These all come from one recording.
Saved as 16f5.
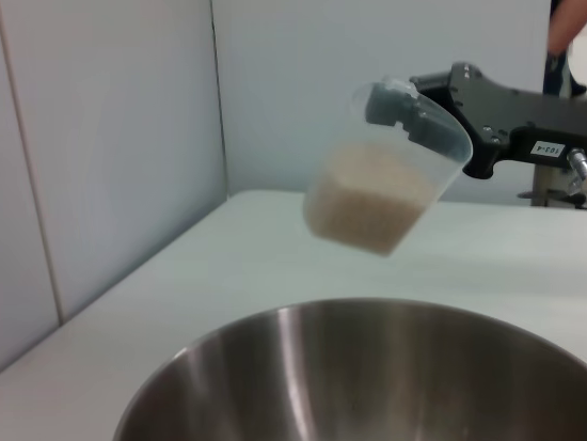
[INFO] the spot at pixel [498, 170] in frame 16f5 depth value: 30.2 inches.
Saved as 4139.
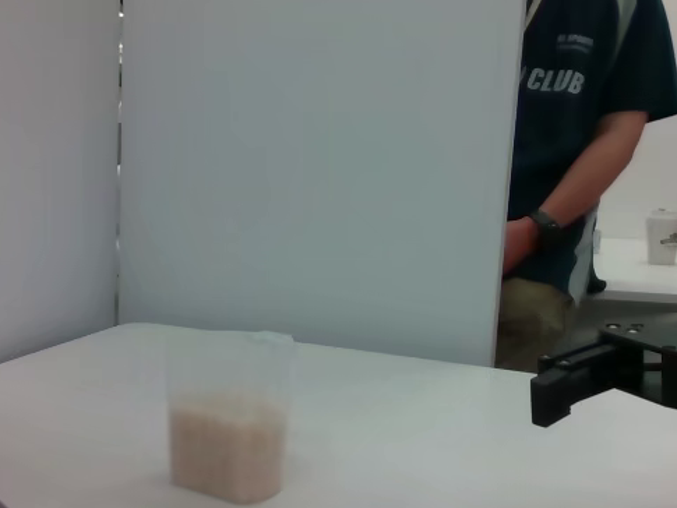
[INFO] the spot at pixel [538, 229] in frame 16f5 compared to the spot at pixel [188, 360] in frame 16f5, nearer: The spot at pixel [188, 360] in frame 16f5.
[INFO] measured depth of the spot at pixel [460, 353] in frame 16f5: 13.7 inches.
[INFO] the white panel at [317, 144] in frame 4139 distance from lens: 31.4 inches.
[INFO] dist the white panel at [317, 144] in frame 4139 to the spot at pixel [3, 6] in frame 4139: 11.5 inches.
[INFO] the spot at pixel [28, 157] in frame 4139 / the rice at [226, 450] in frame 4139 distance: 15.4 inches.
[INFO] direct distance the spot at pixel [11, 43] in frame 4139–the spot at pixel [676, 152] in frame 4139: 76.5 inches.
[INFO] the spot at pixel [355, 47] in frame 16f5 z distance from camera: 30.3 inches.
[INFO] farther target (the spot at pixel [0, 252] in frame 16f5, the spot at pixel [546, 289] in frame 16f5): The spot at pixel [546, 289] in frame 16f5.
